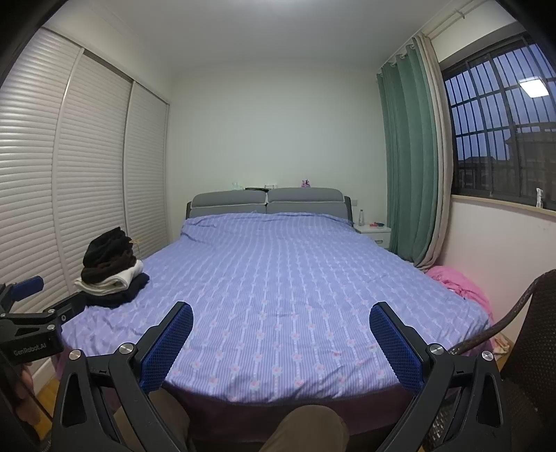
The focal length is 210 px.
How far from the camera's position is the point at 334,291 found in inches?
30.81

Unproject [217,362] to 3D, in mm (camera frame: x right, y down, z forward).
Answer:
(-153, 301, 447)

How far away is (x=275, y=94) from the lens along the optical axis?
2.263 meters

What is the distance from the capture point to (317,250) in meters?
1.305

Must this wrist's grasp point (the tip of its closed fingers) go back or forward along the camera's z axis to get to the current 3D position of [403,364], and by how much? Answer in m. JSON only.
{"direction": "back", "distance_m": 0.059}

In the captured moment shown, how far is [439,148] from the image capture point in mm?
1277

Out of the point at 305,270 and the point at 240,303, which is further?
the point at 305,270

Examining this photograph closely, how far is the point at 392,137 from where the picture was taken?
2.091 metres

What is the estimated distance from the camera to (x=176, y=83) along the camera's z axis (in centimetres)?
219.1

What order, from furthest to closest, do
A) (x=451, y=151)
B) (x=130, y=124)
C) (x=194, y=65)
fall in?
(x=194, y=65) > (x=130, y=124) > (x=451, y=151)

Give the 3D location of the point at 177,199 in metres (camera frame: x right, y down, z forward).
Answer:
(-1.341, -0.520, 2.528)

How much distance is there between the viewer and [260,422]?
358mm

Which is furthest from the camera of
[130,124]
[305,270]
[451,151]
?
[130,124]

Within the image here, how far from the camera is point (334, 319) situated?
60.9 centimetres

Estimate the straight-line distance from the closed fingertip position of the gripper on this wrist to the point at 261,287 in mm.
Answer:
722

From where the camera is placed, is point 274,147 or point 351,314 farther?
point 274,147

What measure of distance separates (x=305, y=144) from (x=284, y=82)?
0.938 metres

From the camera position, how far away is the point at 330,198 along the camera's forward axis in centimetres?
229.4

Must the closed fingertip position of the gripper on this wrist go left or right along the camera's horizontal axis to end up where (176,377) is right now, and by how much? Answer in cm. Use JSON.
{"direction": "left", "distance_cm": 24.7}

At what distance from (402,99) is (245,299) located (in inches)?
99.58

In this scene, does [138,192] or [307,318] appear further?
[138,192]

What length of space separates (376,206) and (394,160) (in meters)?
0.641

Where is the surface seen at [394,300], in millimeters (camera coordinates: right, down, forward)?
(418, 222, 678)

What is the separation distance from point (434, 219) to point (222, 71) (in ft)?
10.087

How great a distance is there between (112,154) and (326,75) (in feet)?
8.796

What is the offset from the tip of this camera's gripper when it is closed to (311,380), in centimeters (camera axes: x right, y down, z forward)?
(6.9, 27.4, 26.6)

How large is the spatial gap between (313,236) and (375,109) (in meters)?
2.040
